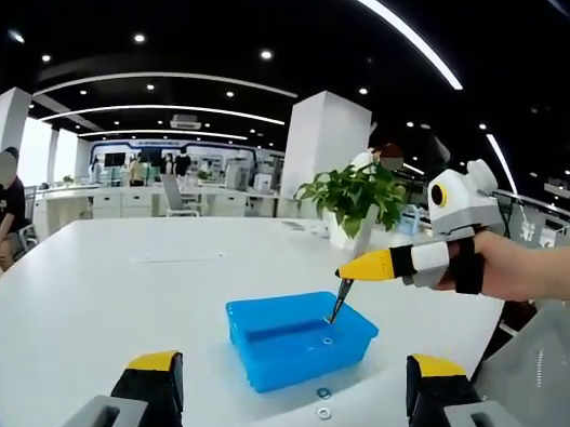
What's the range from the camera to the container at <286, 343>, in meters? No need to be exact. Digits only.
0.3
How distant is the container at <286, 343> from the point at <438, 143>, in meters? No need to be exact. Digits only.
2.0
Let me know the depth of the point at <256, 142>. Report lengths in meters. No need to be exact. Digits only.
5.0
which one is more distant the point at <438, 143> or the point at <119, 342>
point at <438, 143>
